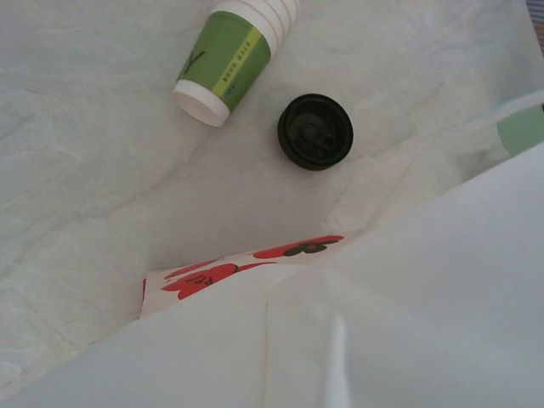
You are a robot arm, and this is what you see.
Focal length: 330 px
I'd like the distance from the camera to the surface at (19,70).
341 mm or so.

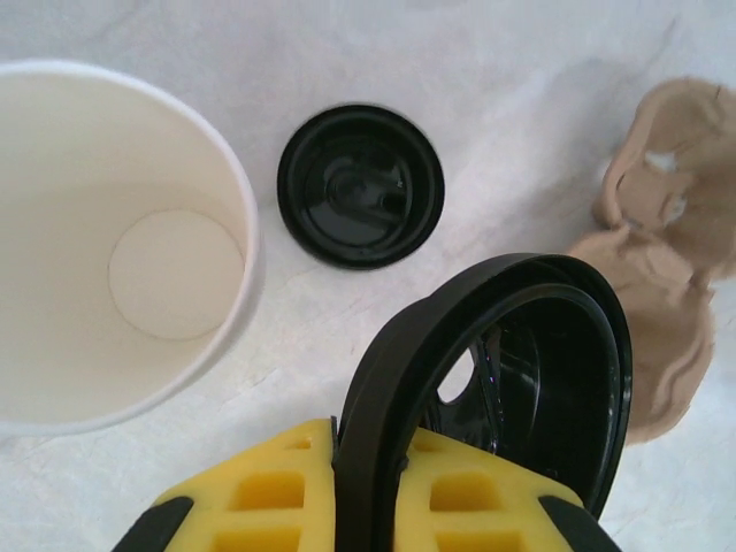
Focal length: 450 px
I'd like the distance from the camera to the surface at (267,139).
269 mm or so.

